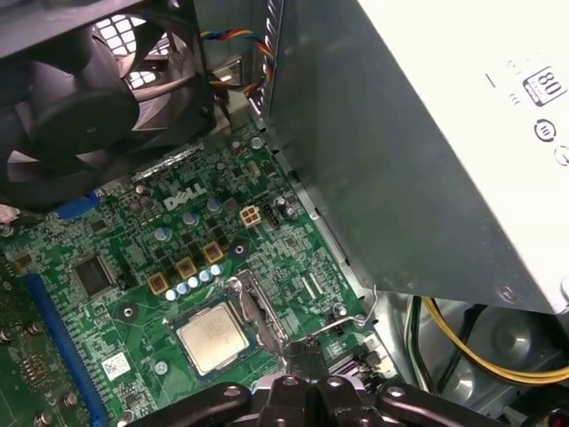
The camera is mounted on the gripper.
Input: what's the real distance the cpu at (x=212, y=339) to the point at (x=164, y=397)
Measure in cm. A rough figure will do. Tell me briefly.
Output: Just about 4 centimetres.
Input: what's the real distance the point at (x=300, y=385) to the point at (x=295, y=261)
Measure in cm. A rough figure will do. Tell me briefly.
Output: Just about 12 centimetres.
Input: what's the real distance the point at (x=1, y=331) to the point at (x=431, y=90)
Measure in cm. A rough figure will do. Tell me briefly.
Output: Just about 20 centimetres.
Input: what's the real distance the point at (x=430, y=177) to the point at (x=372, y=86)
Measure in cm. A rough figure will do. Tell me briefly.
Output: Just about 3 centimetres.
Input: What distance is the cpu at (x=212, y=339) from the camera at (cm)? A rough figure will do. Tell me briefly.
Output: 20 centimetres, roughly.
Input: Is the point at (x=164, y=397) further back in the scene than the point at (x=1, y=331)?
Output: Yep
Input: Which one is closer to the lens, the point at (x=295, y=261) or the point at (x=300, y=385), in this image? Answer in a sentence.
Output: That's the point at (x=300, y=385).
